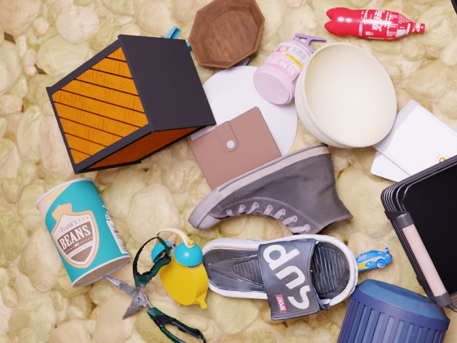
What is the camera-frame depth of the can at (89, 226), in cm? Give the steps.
Edges: (58, 185), (103, 276)
True size across the view: about 16.2 cm
Size in pixels = sqrt((103 - 58)^2 + (276 - 185)^2) = 102 px
Focal length: about 600 px
Depth = focal length * true size / size in pixels = 600 * 16.2 / 102 = 95.3 cm
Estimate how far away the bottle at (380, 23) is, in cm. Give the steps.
Edges: (325, 23), (424, 30)
True size across the view: about 14.4 cm
Size in pixels = sqrt((424 - 325)^2 + (30 - 23)^2) = 99 px
Depth = focal length * true size / size in pixels = 600 * 14.4 / 99 = 87.3 cm
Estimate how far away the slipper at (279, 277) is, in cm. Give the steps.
Edges: (207, 280), (357, 273)
True size across the view: about 20.7 cm
Size in pixels = sqrt((357 - 207)^2 + (280 - 273)^2) = 150 px
Depth = focal length * true size / size in pixels = 600 * 20.7 / 150 = 82.8 cm
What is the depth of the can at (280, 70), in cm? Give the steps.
Edges: (299, 34), (270, 102)
True size across the view: about 10.9 cm
Size in pixels = sqrt((299 - 270)^2 + (102 - 34)^2) = 74 px
Depth = focal length * true size / size in pixels = 600 * 10.9 / 74 = 88.4 cm
